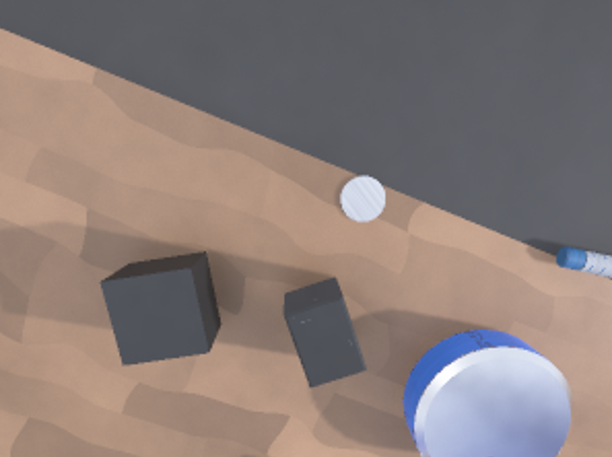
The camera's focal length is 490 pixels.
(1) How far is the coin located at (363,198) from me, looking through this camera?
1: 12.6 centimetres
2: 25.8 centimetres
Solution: 2
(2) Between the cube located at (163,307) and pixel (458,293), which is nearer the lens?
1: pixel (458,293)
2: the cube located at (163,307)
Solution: 2
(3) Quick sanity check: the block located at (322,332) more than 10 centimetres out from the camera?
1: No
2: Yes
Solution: 2
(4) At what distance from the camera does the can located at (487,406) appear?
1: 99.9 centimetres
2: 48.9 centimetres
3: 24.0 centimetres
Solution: 3
